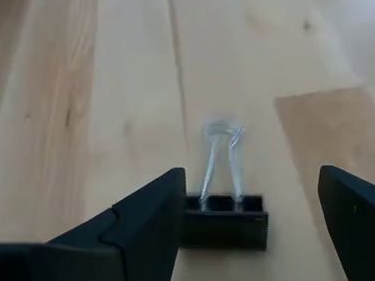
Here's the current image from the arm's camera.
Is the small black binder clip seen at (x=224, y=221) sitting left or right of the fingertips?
Left
